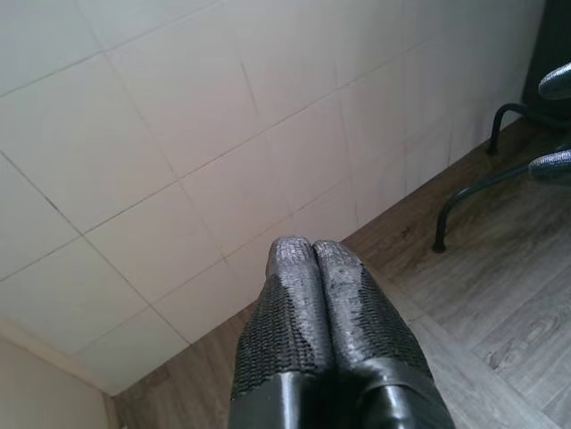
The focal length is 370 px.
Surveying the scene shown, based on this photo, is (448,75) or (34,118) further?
(448,75)

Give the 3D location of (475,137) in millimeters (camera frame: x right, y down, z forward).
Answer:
(610, -255, 1188)

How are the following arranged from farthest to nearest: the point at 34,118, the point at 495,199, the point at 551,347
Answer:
the point at 495,199
the point at 551,347
the point at 34,118

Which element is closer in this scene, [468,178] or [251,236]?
[251,236]

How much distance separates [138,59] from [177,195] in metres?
0.250

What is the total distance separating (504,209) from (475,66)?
40.2 centimetres

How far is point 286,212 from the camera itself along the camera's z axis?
88.2 centimetres

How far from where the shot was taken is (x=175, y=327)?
89.2 centimetres

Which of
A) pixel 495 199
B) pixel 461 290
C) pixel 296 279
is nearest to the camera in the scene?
pixel 296 279

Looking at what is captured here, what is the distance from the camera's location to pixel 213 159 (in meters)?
0.693

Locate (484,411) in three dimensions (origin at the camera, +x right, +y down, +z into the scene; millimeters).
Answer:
(379, 381, 701)

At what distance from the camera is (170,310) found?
0.849 m

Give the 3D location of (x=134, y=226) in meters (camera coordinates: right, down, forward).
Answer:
(-0.291, 0.022, 0.679)

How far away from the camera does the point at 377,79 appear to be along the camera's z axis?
2.665ft

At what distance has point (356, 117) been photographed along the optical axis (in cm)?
83.9

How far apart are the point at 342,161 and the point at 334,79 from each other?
0.210m

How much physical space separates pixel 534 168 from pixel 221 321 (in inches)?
35.30

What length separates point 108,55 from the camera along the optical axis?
512mm

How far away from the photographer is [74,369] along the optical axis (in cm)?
78.6

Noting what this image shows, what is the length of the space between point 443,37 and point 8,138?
88.8cm

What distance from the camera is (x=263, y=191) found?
804 mm

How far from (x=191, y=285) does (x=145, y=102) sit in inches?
17.14

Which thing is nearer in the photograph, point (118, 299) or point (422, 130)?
point (118, 299)
